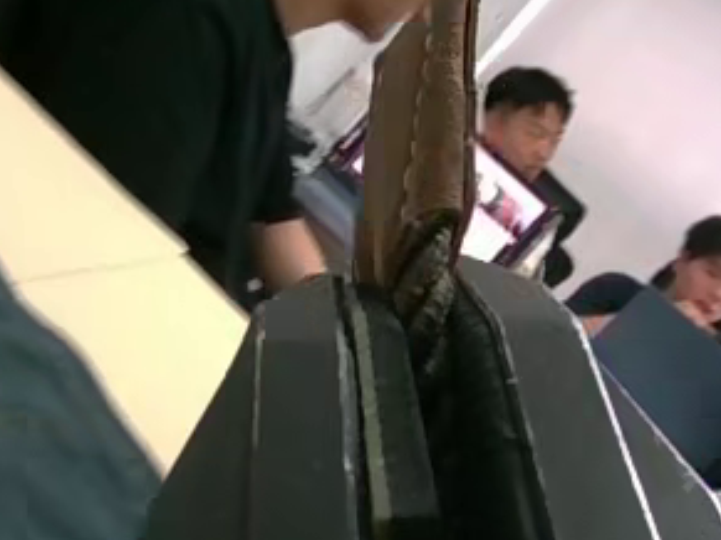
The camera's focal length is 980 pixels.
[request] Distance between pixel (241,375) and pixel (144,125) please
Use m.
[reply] That's roughly 0.800 m.
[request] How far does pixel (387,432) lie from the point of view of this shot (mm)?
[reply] Around 68 mm.
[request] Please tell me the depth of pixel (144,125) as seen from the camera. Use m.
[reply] Estimated at 0.841 m.
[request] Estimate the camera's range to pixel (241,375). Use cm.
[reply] Around 7.3 cm.
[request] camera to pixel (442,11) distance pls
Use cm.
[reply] It's 9.5 cm away.
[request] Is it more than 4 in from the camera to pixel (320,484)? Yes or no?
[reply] no
